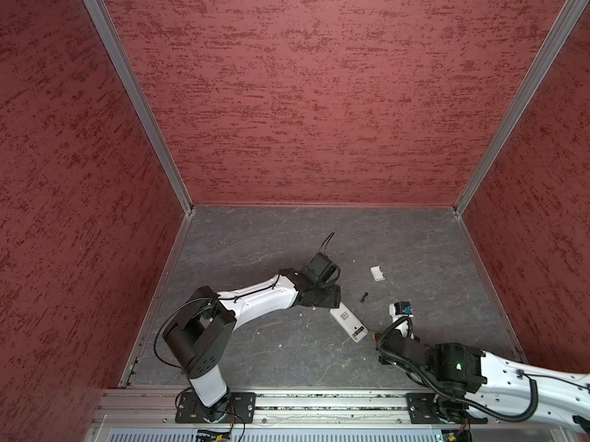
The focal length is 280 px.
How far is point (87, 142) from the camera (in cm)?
71.4
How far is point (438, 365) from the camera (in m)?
0.559
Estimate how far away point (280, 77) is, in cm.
85.3
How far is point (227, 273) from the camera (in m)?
1.028
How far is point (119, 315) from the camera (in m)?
0.833
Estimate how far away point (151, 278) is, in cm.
100.2
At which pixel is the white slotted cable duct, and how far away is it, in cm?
(429, 437), 71.9 cm
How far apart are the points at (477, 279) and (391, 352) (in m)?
0.657
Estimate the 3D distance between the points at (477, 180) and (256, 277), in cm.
95.1
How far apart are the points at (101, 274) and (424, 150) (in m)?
1.104
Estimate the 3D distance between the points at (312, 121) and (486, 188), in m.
0.719
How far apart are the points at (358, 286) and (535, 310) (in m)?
0.529
